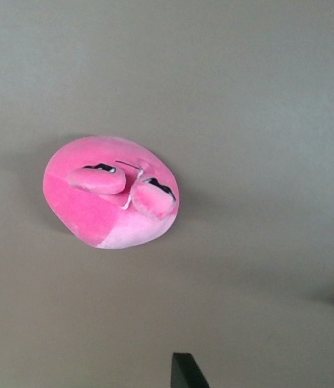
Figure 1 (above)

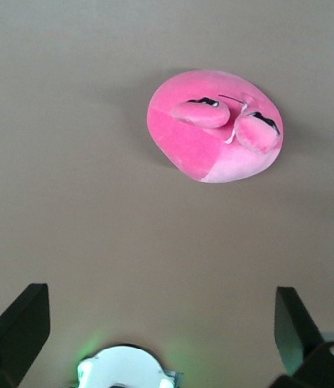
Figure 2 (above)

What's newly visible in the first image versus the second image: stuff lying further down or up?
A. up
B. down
A
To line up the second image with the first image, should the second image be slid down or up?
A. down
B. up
A
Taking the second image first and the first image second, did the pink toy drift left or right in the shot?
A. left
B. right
A
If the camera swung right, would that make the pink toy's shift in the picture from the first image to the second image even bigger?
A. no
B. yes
A
